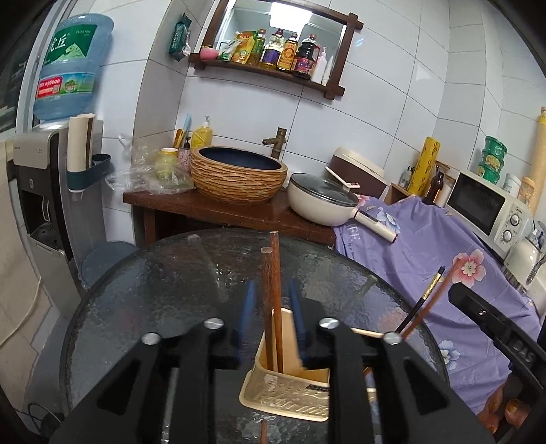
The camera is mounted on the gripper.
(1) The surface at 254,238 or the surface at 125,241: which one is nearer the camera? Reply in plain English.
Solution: The surface at 254,238 is the nearer one.
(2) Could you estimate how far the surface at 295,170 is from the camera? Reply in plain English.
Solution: About 42.7 inches from the camera.
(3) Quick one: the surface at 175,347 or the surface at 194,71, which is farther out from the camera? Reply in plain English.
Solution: The farther one is the surface at 194,71.
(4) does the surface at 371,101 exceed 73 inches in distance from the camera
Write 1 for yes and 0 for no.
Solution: 0
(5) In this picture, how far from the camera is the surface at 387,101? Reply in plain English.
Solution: Close to 34.8 inches.
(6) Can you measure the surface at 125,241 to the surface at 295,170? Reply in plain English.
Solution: Close to 36.1 inches.
